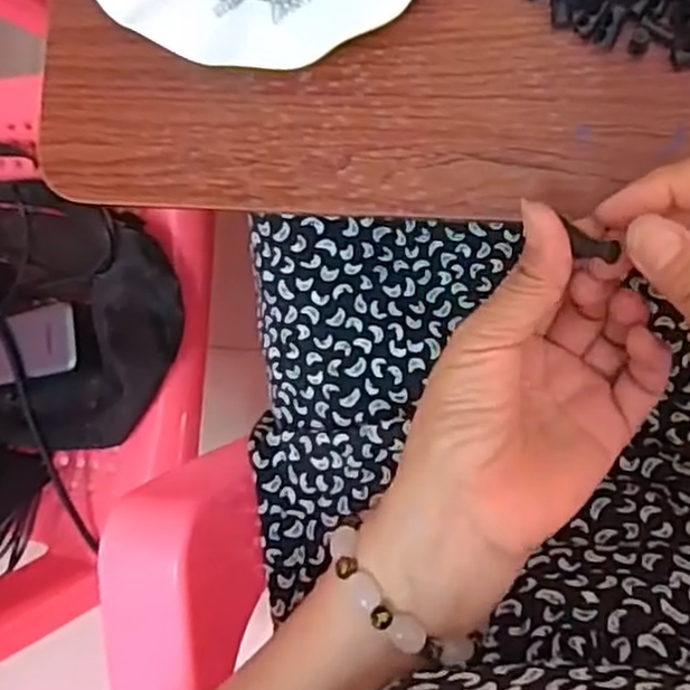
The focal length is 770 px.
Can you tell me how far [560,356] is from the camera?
1.005ft

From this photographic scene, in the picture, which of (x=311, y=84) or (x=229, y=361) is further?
(x=229, y=361)

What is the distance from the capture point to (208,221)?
649 millimetres

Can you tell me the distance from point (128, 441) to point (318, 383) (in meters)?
0.236

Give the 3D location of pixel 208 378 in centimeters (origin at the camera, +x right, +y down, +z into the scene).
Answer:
(-11.0, 2.5, 66.9)

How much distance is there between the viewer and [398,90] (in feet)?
1.135

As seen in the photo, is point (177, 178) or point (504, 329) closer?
point (504, 329)

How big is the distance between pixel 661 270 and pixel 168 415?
1.557 ft

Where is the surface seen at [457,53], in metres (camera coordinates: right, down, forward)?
(0.051, -0.134, 0.338)

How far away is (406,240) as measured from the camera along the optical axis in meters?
0.489

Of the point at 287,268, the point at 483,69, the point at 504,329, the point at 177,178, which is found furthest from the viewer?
the point at 287,268

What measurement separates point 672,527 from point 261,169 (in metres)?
0.267

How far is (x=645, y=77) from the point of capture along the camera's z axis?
311mm

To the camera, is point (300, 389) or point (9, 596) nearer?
point (300, 389)

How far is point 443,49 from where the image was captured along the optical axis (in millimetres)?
340

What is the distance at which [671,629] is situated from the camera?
312mm

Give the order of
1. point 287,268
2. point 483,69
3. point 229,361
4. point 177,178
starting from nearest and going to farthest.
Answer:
point 483,69 → point 177,178 → point 287,268 → point 229,361

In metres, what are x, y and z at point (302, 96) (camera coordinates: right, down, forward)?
(-0.019, -0.117, 0.359)

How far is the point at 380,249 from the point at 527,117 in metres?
0.168

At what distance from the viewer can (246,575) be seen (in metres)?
0.484

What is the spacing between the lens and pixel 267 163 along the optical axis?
36.7 centimetres

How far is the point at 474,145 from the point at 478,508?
0.164m

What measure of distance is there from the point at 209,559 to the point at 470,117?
27.3 centimetres
